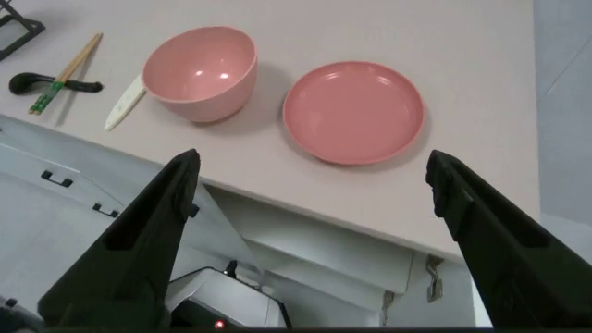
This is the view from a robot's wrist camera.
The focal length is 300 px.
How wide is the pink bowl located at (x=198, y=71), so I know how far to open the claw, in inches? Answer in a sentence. The real width of the pink bowl located at (x=198, y=71) is roughly 5.7 in.
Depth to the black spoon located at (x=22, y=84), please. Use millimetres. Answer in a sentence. The z-distance from the camera to the black spoon located at (x=22, y=84) is 484 mm.
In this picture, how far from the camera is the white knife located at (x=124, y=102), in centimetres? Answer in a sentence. The camera sees the white knife located at (x=124, y=102) at a depth of 44.1 cm.
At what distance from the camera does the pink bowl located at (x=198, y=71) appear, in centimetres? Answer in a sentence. The range from the camera to the pink bowl located at (x=198, y=71) is 42.8 cm.
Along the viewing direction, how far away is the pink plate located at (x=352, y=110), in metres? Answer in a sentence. The range from the camera to the pink plate located at (x=352, y=110) is 0.388 m.
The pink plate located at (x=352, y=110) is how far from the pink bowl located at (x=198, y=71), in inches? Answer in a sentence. Measured in 3D, the distance from the pink bowl located at (x=198, y=71) to the pink plate located at (x=352, y=110) is 8.8 in.
